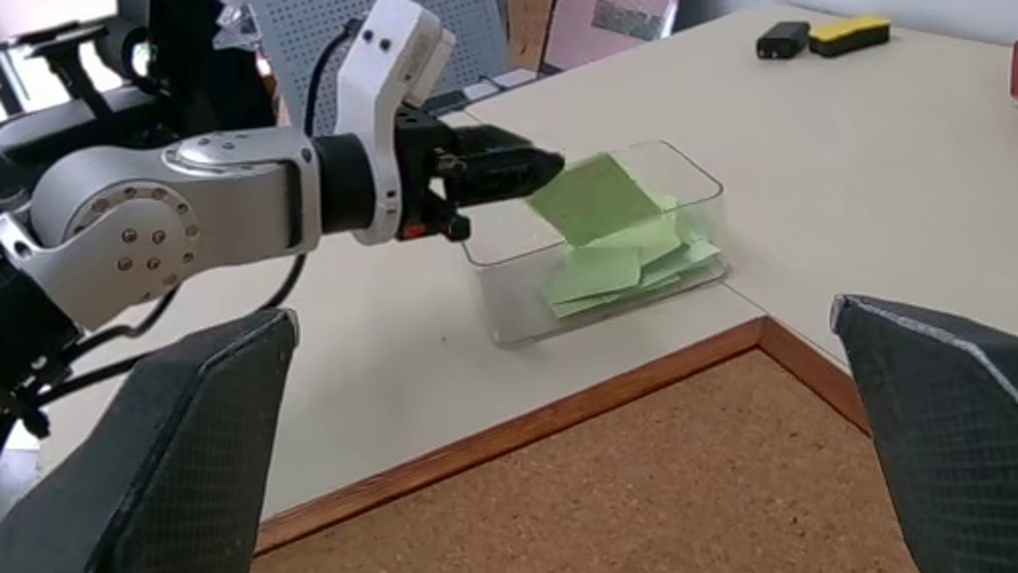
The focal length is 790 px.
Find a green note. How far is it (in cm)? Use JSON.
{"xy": [592, 201], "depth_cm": 45.7}
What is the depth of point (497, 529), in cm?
31.3
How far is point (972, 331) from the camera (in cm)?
7.9
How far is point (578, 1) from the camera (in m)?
1.237
